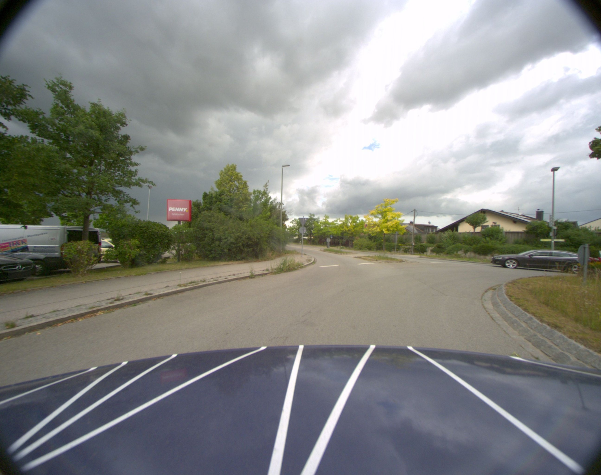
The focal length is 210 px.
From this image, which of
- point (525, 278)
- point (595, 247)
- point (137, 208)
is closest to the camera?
point (137, 208)

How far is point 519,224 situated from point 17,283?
5339 centimetres

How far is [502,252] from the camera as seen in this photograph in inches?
842

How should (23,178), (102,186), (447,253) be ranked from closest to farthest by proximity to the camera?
(23,178) < (102,186) < (447,253)

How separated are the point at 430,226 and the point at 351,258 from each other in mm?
46806

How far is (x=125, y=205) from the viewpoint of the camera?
9.99 metres

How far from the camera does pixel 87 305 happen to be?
4.92 metres

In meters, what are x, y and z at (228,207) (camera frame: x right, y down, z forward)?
(-6.21, -2.72, 17.97)

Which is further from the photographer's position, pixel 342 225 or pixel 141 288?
pixel 342 225

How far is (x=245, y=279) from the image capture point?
8389mm

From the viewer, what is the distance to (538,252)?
19.8 metres

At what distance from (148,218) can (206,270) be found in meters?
13.3

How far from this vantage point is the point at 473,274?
11975 mm

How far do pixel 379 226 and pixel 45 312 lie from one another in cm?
2953

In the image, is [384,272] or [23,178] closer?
[23,178]

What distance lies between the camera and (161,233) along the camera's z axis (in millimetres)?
10710

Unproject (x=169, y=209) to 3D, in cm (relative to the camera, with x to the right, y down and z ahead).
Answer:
(-947, -219, 1507)

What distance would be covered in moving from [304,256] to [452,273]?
37.8 ft

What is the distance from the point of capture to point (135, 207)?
980cm

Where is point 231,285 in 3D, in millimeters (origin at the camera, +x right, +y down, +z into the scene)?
(-2523, 1663, 7645)

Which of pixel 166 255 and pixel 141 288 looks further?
pixel 166 255

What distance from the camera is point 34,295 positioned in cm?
539

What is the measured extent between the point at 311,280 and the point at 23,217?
9514mm
